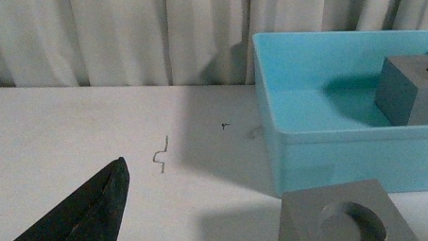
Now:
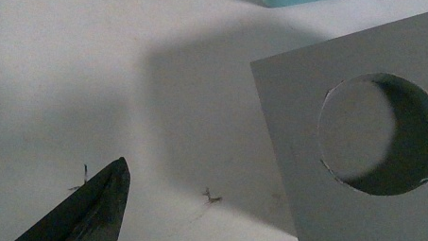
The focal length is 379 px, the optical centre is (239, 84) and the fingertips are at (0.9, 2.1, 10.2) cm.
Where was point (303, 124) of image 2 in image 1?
[313, 221]
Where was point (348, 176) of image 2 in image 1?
out of view
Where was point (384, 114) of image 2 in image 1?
[354, 229]
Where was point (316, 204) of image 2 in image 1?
out of view
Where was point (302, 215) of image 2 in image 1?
out of view
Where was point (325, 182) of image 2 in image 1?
out of view
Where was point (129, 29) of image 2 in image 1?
[189, 202]
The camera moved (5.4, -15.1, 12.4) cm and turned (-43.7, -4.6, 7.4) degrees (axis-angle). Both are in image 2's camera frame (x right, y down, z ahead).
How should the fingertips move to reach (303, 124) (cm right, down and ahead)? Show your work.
Same point in image 1: (313, 221)
Lens distortion: small
With the camera's turn undone = (313, 221) rotated by (43.7, 4.6, -7.4) degrees = (348, -97)
Parallax in y = -97 − 124 = -221 px
Pixels from centre = -97 − 84 = -181 px
Depth = (focal length × move down − pixels from centre × move ahead) / parallax = (379 × (-15.1) − (-181) × 12.4) / (-221) = (-5722.9 − (-2244.4)) / (-221) = -3478.5 / (-221) = 15.7 cm
Right of the camera = (x − centre x) × depth / focal length = (303 − 239) × 15.7 / 379 = 2.7 cm
Down from the camera = (y − centre y) × depth / focal length = (124 − 84) × 15.7 / 379 = 1.7 cm
From the fingertips = (right, down, depth) − fingertips = (2.7, 1.7, 15.7) − (0.9, 2.1, 10.2) = (1.8, -0.4, 5.5) cm
Between the fingers? no
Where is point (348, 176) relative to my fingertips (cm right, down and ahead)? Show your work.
Same point in image 1: out of view, so can't triangulate
Depth ≈ 16.1 cm
Right of the camera = (x − centre x) × depth / focal length = (348 − 239) × 16.1 / 379 = 4.6 cm
Down from the camera = (y − centre y) × depth / focal length = (176 − 84) × 16.1 / 379 = 3.9 cm
From the fingertips = (right, down, depth) − fingertips = (4.6, 3.9, 16.1) − (0.9, 2.1, 10.2) = (3.7, 1.8, 5.9) cm
Between the fingers? no
